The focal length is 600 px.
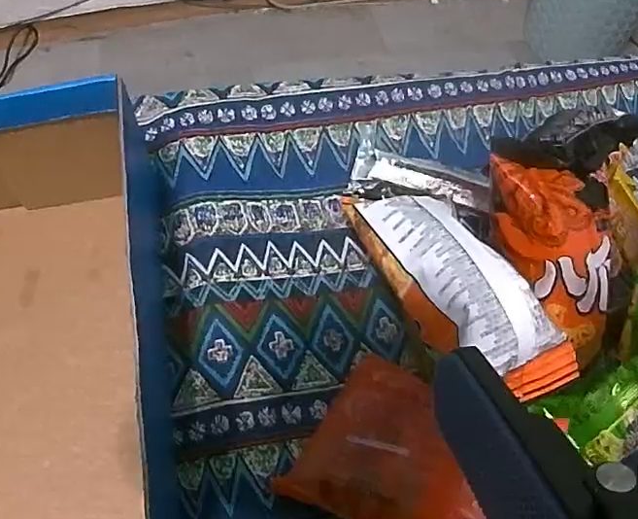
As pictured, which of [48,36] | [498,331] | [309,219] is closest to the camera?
[498,331]

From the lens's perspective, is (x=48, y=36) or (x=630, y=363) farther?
(x=48, y=36)

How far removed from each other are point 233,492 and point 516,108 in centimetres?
34.7

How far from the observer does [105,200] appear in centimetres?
37.6

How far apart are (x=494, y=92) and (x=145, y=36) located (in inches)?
27.25

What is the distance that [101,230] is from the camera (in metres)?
0.368

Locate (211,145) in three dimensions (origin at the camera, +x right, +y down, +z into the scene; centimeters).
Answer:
(-7.2, -7.6, 39.0)

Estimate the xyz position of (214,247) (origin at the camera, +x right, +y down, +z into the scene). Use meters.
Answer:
(-0.063, -0.007, 0.357)

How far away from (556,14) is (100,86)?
0.897m

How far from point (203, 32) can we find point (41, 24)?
0.942 feet

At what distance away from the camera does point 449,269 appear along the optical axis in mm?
295

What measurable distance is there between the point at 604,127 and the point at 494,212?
0.438 ft

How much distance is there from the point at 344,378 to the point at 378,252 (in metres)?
0.078

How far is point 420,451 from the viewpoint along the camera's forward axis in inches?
11.30

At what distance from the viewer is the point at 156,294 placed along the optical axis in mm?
321

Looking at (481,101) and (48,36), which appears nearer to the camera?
(481,101)

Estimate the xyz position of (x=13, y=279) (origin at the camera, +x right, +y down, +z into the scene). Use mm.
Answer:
(-196, 17, 350)

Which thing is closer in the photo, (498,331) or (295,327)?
(498,331)

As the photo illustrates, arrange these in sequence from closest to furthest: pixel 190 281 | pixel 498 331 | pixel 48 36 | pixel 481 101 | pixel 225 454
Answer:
1. pixel 498 331
2. pixel 225 454
3. pixel 190 281
4. pixel 481 101
5. pixel 48 36

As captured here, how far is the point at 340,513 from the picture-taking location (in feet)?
0.918

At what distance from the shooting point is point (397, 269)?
1.049ft

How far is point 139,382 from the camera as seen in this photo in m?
0.221

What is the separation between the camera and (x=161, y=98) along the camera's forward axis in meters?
0.404
